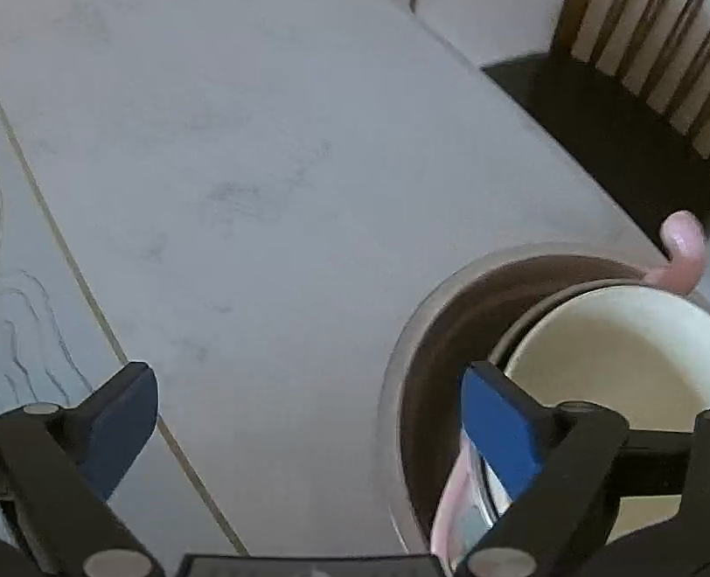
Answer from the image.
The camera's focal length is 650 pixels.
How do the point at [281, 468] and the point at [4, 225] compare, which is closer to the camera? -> point at [281, 468]
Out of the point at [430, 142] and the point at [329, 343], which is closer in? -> point at [329, 343]
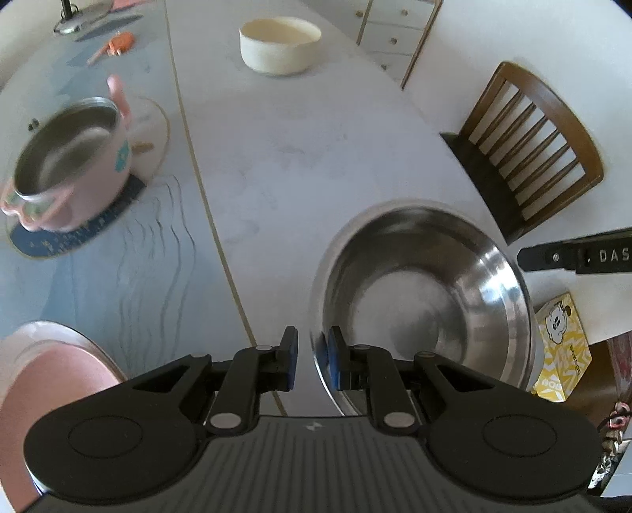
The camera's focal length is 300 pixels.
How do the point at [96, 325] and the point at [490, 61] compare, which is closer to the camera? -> point at [96, 325]
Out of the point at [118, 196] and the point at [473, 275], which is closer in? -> point at [473, 275]
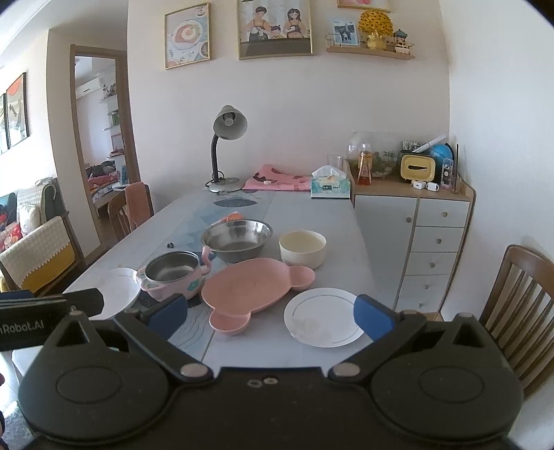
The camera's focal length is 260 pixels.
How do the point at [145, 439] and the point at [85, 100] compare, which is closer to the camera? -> point at [145, 439]
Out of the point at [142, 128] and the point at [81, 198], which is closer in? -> point at [142, 128]
